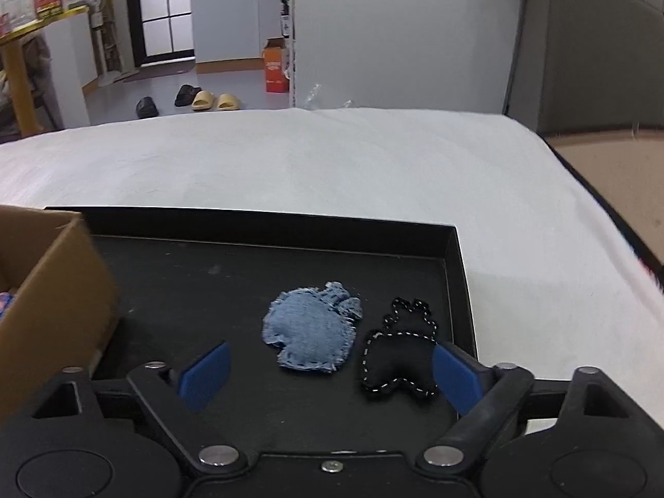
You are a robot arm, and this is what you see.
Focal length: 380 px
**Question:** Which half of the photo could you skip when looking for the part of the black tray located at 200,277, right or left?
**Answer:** right

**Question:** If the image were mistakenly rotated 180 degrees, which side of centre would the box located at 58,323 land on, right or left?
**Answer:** right

